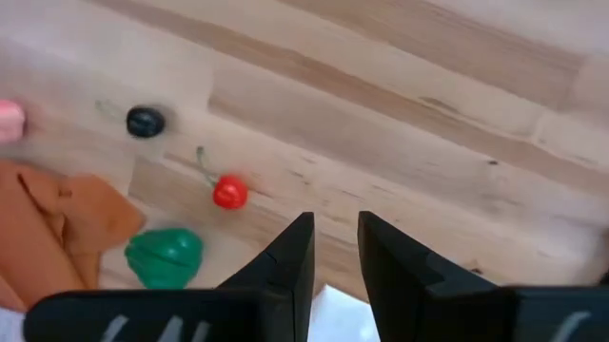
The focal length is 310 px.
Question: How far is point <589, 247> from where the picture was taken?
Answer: Looks like 0.239 meters.

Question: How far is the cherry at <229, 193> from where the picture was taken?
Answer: Looks like 0.226 meters.

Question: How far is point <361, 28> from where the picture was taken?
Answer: Looks like 0.207 meters.

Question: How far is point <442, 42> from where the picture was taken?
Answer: Looks like 0.206 meters.

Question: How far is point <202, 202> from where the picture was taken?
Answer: Looks like 0.248 meters.

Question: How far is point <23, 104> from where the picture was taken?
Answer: Looks like 0.235 meters.

